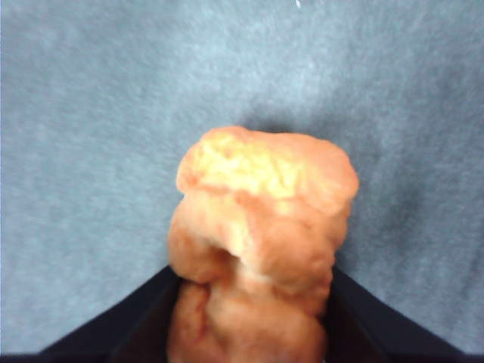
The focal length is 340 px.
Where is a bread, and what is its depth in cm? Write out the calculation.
Pixel: (258, 228)
Opposite edges: (168, 238), (333, 262)
Size in the image = sqrt((333 - 168)^2 + (262 - 238)^2) = 167 px
Actual size: about 4.3 cm
Depth = focal length * actual size / size in the image = 340 * 4.3 / 167 = 8.8 cm
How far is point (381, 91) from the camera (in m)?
0.131
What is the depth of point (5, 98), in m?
0.159
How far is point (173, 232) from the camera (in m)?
0.090
